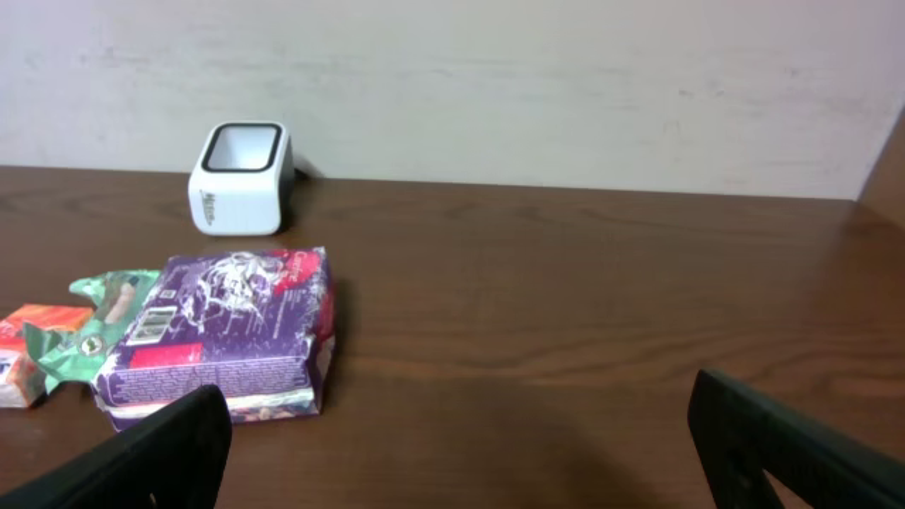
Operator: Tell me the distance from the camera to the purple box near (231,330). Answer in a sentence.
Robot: It's 0.269 m away.
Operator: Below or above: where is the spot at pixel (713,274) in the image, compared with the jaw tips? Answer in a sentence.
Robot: In the image, the spot at pixel (713,274) is above the jaw tips.
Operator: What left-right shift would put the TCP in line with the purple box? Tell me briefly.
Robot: Best guess: 0.129 m left.
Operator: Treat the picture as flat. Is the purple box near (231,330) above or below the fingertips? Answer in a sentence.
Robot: The purple box near (231,330) appears above the fingertips in the picture.
